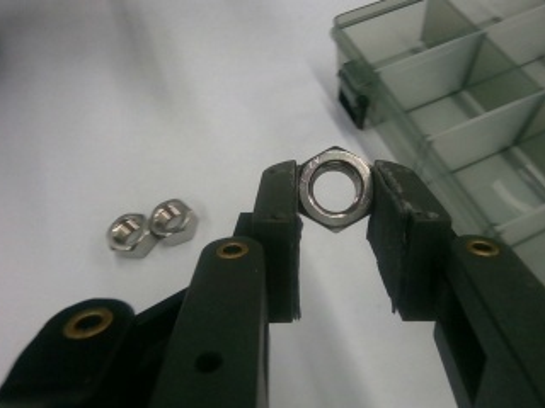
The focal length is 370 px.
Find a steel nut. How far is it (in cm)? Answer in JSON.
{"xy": [172, 225], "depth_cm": 18.6}
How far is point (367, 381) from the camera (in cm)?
15.4
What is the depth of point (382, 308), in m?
0.168
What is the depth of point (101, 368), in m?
0.049
